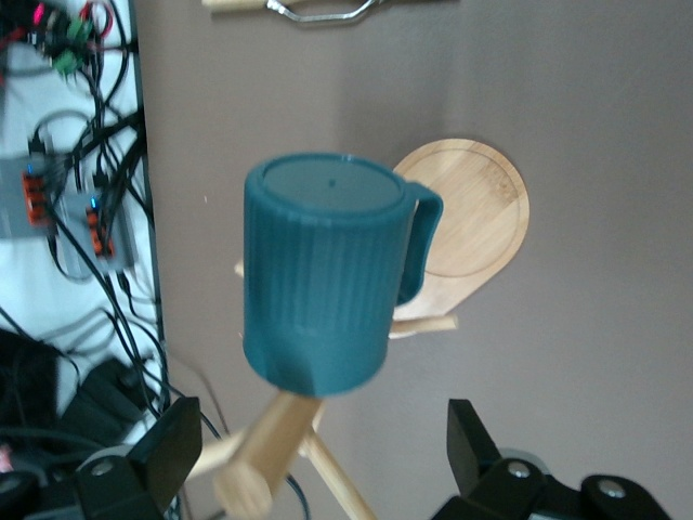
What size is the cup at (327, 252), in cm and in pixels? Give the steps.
Physical size ≈ 12.0 cm
Endpoints: (290, 390), (354, 156)
Apparent size = √((354 - 290)² + (390 - 156)²) = 243 px
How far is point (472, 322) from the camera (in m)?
0.420
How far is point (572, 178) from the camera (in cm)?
37.7
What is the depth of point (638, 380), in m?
0.398
